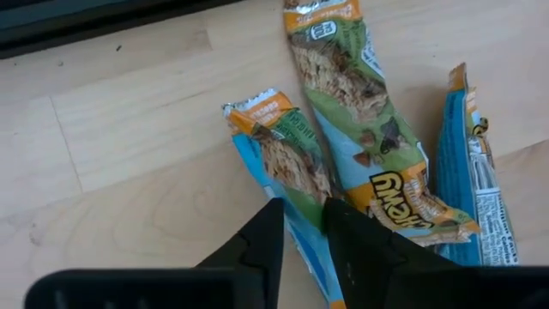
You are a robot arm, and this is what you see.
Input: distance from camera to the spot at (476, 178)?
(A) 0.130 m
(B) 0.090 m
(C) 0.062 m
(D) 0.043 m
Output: (A) 0.130 m
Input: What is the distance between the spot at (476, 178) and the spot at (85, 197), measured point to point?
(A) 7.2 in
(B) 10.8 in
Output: (A) 7.2 in
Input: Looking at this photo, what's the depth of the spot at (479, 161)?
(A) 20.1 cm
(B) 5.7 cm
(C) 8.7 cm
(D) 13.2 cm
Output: (D) 13.2 cm
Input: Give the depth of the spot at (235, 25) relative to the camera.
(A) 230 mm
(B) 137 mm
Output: (B) 137 mm
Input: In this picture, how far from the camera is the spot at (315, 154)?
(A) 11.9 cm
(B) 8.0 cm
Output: (A) 11.9 cm
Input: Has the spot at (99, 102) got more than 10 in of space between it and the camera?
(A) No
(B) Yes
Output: (A) No
